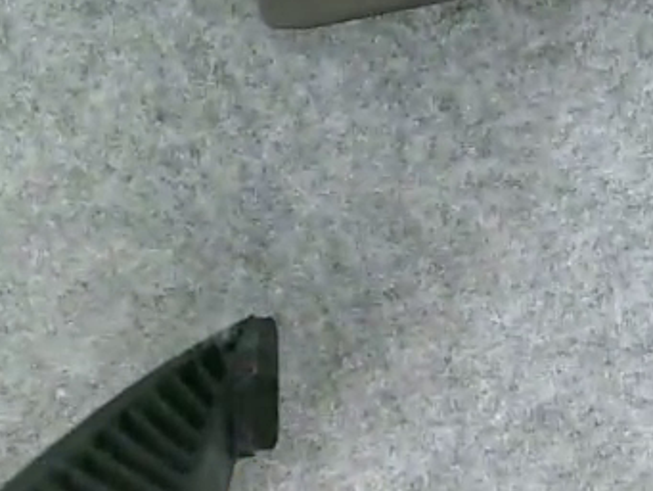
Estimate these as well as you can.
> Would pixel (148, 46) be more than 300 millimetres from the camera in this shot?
no
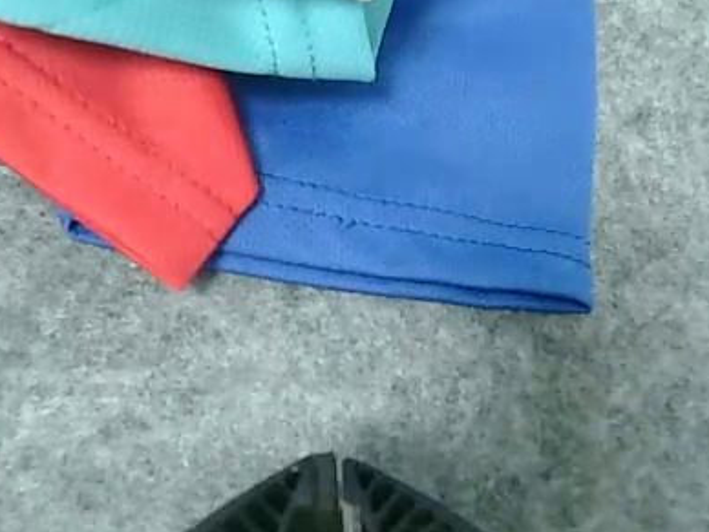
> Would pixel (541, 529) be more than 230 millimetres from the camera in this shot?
no
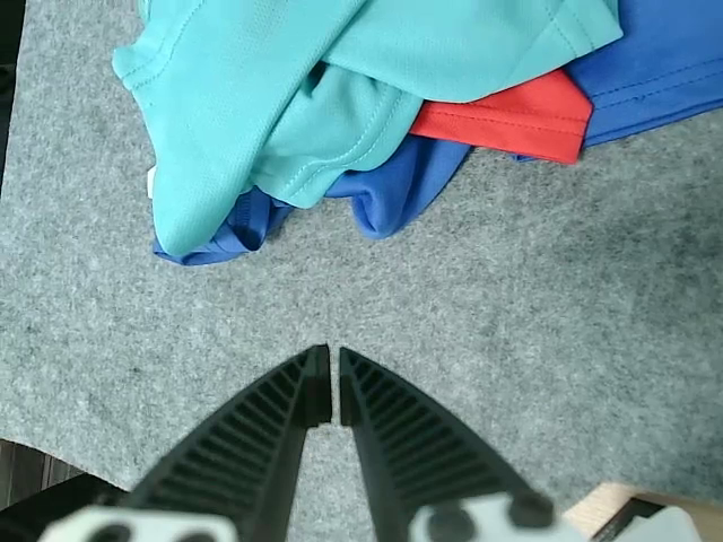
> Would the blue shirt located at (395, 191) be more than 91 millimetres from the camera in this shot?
yes
